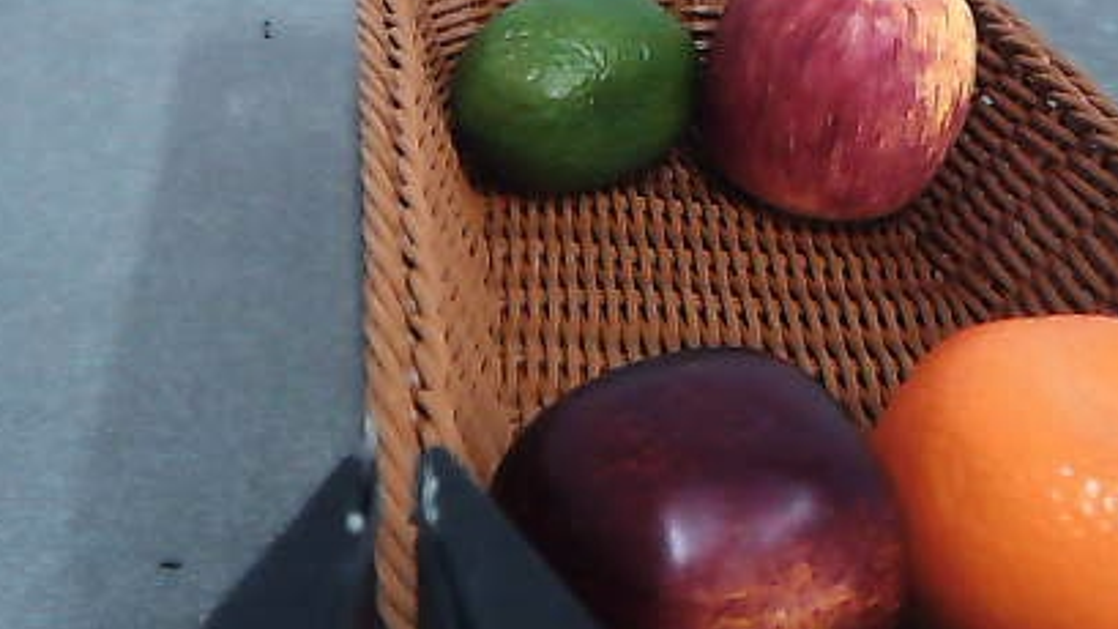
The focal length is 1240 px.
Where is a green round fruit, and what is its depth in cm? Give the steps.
Position in the image: (575, 86)
Endpoints: (451, 113), (695, 64)
Size in the image = √((695 - 451)² + (113 - 64)²) = 249 px
Actual size ≈ 7.2 cm
Depth = focal length · actual size / size in the image = 1240 · 7.2 / 249 = 35.9 cm
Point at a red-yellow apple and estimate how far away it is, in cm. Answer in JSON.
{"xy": [840, 83], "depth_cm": 32.6}
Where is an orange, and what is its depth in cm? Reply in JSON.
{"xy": [1072, 507], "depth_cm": 20.3}
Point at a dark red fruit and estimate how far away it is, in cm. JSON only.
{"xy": [717, 520], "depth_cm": 19.2}
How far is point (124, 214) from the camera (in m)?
0.362
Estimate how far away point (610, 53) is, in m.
0.338
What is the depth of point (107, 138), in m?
0.396
